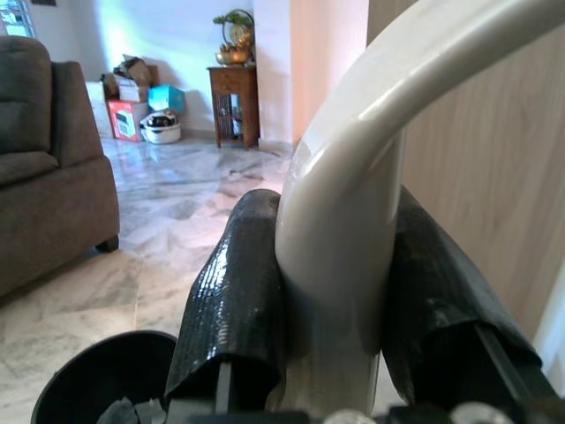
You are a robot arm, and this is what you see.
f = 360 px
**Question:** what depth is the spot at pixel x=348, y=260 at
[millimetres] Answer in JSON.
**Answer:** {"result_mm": 59}

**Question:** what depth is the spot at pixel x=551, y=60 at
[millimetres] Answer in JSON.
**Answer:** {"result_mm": 667}

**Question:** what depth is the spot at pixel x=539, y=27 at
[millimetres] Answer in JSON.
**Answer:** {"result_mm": 73}

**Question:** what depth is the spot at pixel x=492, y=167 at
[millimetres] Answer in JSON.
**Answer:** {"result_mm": 787}

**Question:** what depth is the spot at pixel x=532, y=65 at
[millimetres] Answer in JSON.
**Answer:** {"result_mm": 684}

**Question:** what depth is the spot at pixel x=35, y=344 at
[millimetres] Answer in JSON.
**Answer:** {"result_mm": 1175}

